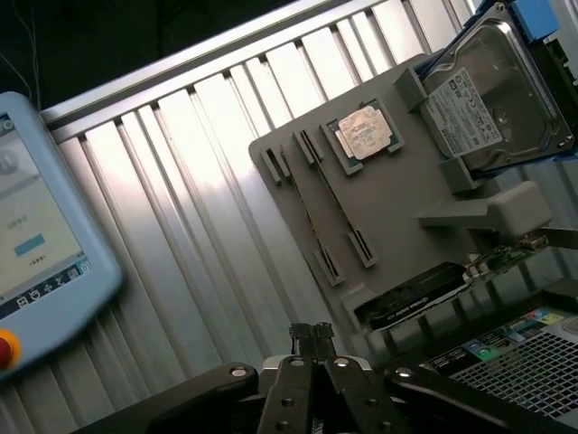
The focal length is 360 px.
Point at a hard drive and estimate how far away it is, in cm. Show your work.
Location: (492, 115)
Edge pixels: (454, 40), (517, 163)
Span in pixels = sqrt((517 - 454)^2 + (163 - 40)^2) = 138 px
True span: about 10.3 cm
Distance from the camera = focal length * true span / span in pixels = 360 * 10.3 / 138 = 26.9 cm
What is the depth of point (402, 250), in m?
0.354
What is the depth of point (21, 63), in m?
1.184
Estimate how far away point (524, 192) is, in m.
0.220
